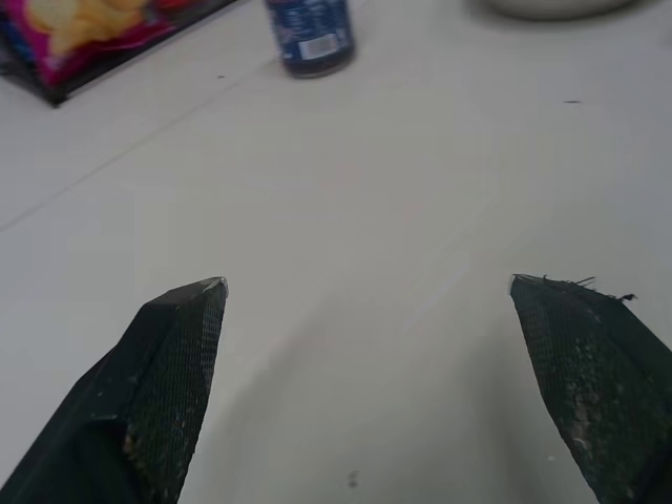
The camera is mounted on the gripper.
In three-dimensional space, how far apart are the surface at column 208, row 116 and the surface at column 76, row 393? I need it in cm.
28.0 cm
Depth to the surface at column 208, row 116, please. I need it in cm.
30.7 cm
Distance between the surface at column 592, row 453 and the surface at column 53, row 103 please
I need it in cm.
48.7 cm
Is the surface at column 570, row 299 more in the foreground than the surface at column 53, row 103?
Yes
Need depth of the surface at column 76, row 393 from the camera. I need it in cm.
6.1 cm
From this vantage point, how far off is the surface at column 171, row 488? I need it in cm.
6.9 cm
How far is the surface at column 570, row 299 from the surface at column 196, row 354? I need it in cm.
7.2 cm
